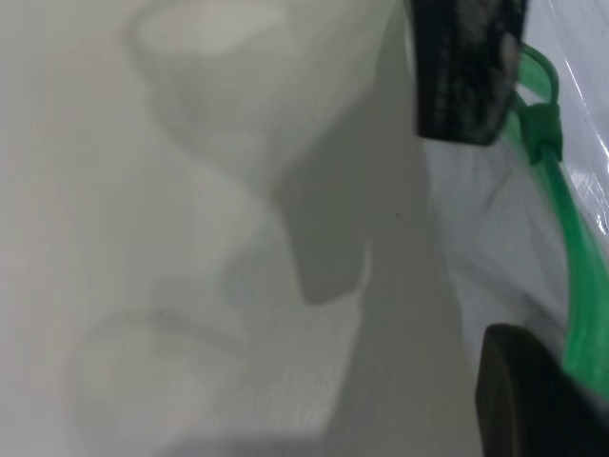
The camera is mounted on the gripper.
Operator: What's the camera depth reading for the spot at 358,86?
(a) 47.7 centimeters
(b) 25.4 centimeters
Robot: (b)
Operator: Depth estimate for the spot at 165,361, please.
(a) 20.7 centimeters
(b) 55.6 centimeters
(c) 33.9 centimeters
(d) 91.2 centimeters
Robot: (a)
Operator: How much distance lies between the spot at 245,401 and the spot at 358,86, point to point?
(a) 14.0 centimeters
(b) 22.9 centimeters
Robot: (a)
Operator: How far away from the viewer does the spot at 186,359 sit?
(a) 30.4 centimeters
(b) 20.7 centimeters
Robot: (b)
